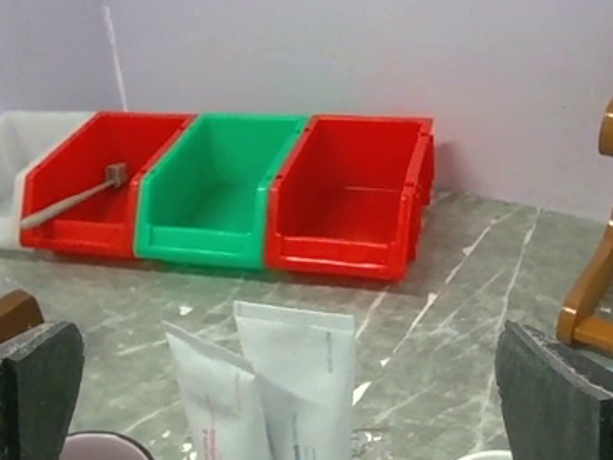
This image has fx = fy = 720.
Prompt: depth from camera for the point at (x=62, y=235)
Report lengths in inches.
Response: The depth is 25.9 in.

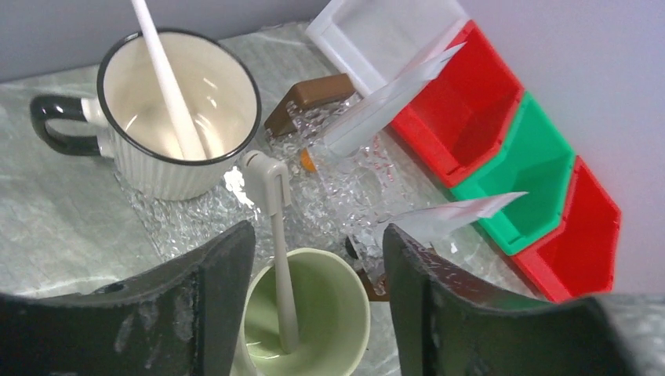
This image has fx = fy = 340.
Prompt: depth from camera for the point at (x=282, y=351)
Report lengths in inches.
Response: The depth is 10.8 in.

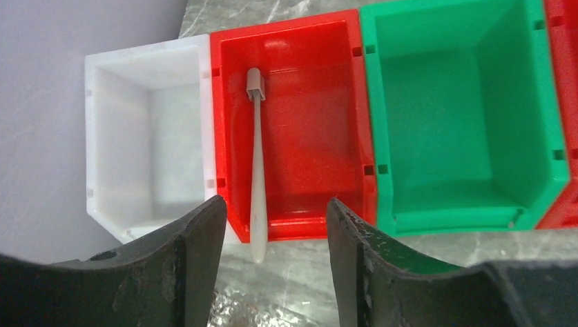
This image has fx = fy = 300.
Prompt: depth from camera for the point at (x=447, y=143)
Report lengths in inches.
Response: The depth is 10.7 in.

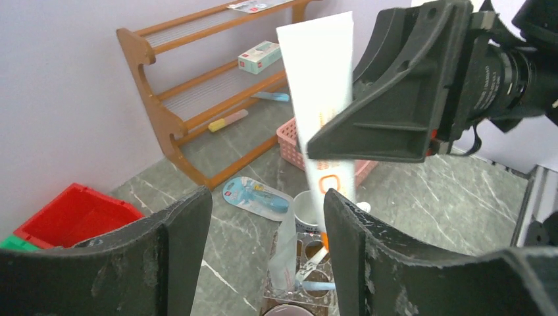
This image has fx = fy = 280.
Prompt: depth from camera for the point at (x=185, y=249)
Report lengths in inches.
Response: The depth is 4.2 in.

